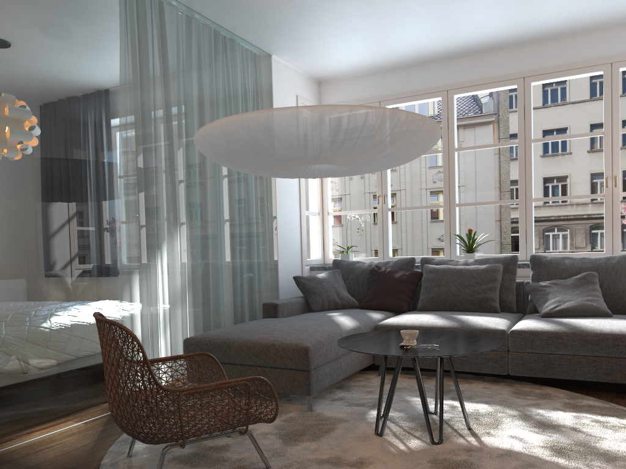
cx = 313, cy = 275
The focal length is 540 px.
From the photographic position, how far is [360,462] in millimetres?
2407

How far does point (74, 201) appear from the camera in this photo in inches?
122

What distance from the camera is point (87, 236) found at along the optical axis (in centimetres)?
318

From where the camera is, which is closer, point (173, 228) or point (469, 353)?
point (469, 353)

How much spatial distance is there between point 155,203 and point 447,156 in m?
2.90

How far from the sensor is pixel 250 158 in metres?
2.95

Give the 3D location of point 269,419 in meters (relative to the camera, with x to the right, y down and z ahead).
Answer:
(-0.19, 0.62, 2.34)

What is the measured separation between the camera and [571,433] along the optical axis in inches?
106

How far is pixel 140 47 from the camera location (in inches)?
140

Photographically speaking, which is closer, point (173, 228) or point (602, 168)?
point (173, 228)

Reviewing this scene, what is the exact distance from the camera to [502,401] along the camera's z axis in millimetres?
3287

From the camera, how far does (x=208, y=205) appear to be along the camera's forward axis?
4174 millimetres

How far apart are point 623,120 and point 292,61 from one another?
5564cm

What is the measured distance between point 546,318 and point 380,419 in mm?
1591

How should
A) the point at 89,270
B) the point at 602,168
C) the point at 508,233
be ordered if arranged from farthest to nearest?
the point at 508,233, the point at 602,168, the point at 89,270

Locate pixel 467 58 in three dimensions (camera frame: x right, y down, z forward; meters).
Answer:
(1.46, -2.04, 5.10)

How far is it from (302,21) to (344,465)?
11.3 feet

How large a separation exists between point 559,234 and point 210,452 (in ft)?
191

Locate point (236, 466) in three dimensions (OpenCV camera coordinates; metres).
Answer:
(-0.34, 0.85, 2.41)

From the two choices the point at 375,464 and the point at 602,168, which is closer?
the point at 375,464

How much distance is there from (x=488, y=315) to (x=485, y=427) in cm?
141

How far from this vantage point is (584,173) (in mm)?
53109

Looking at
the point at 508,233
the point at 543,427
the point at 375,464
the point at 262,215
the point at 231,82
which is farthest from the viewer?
the point at 508,233
